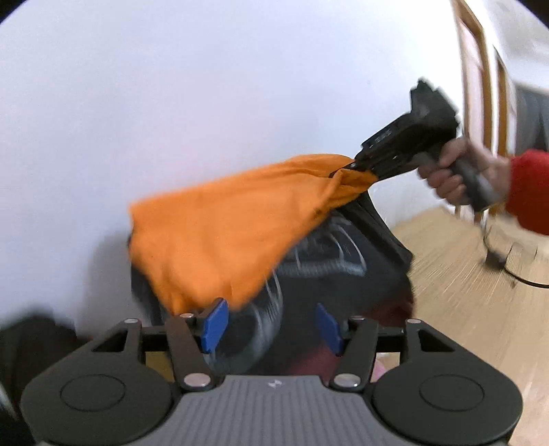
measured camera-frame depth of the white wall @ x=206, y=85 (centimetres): 39.4
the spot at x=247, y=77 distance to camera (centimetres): 41.7
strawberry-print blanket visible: no
